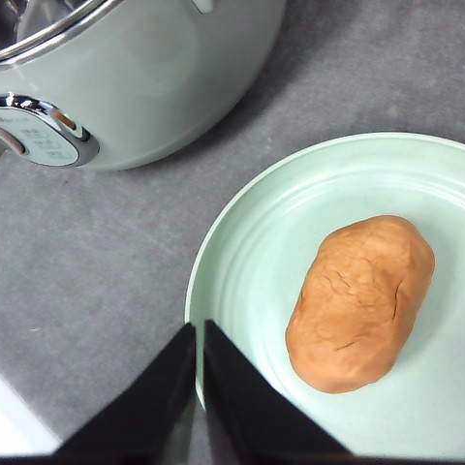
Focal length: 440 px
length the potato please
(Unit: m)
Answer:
0.088
